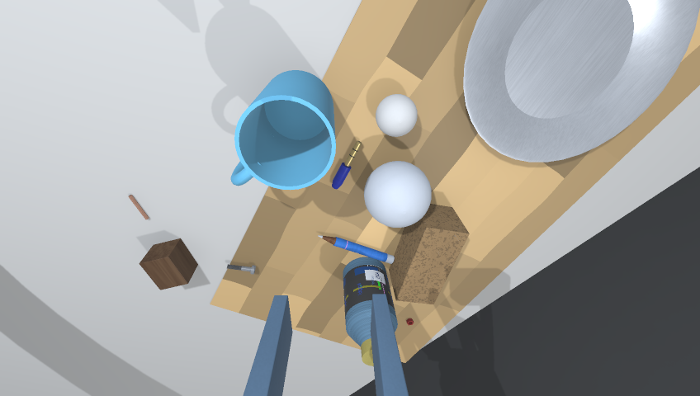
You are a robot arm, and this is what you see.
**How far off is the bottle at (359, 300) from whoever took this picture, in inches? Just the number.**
14.0

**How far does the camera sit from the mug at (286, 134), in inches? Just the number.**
12.5

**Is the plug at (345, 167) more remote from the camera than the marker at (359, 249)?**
No.

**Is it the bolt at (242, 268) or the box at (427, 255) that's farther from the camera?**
bolt

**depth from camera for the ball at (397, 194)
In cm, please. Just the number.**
29.3

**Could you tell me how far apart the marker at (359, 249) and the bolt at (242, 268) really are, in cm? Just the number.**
15.3

